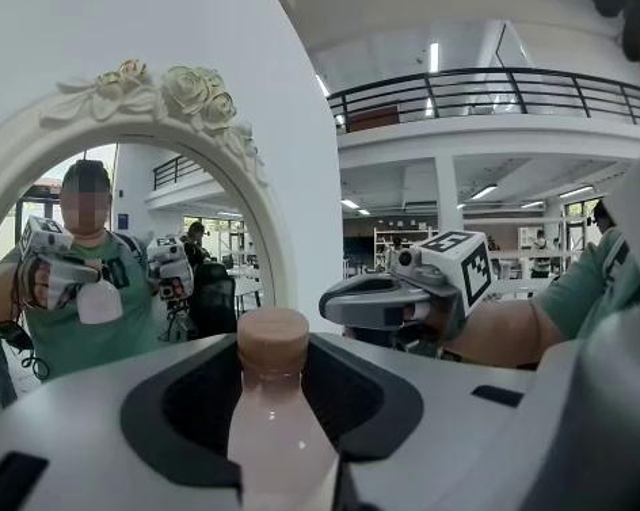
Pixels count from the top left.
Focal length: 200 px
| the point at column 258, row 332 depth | 0.09 m |
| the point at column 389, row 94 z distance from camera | 2.62 m |
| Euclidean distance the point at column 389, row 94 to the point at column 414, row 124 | 0.85 m |
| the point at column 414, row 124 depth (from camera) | 2.31 m |
